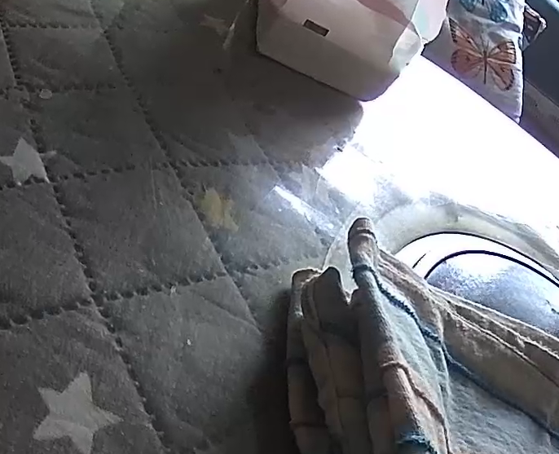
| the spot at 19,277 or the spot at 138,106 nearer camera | spot at 19,277 |
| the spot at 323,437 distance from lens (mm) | 169 |
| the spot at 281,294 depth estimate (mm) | 226 |
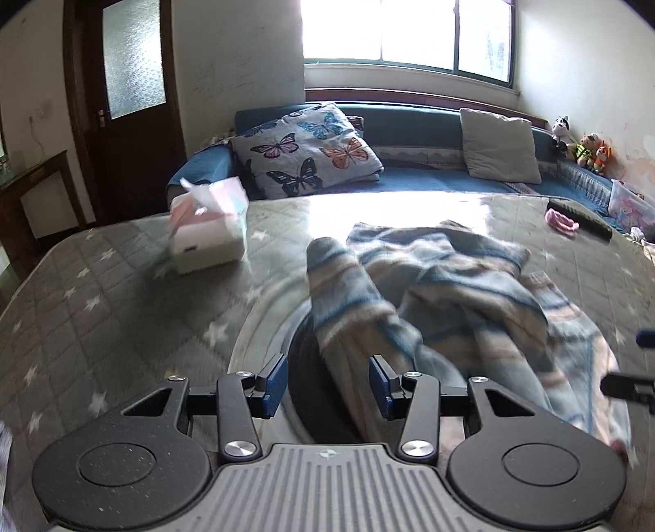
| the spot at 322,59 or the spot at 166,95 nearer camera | spot at 166,95 |
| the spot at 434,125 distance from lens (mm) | 1623 |
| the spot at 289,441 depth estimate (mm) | 182 |
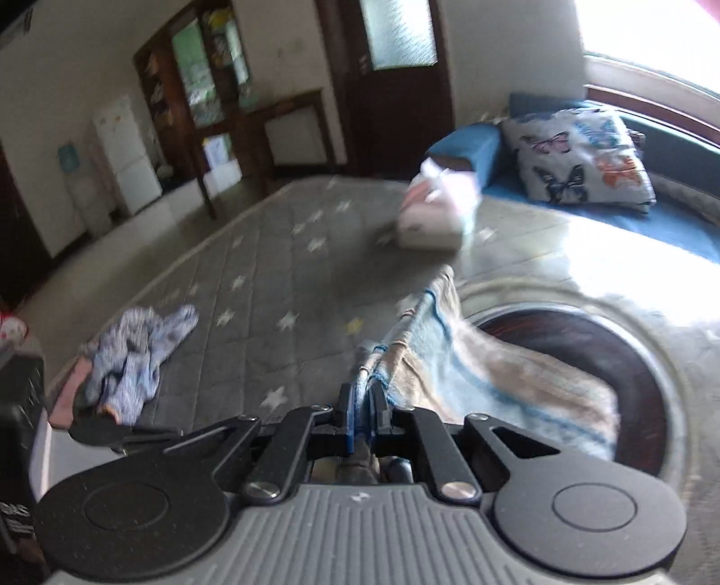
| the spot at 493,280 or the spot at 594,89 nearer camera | spot at 493,280 |
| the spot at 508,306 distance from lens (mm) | 322 |
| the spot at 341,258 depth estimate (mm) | 436 |
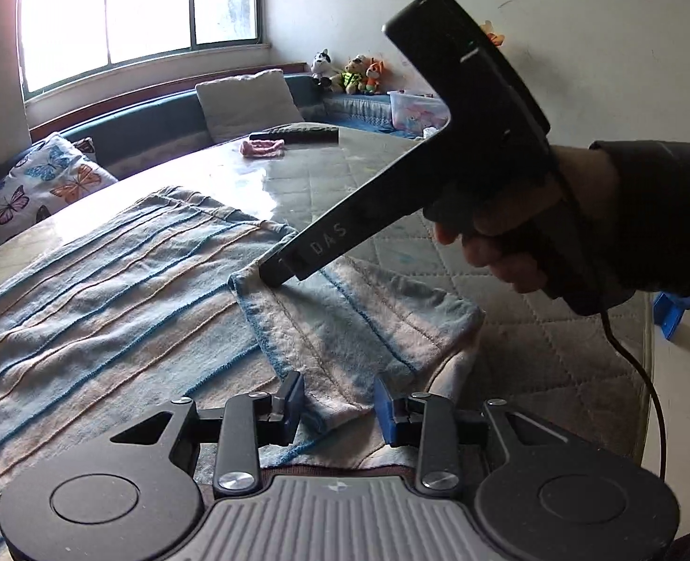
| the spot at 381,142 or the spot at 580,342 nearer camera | spot at 580,342 |
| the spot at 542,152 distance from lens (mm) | 121 |
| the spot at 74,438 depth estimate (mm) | 136 |
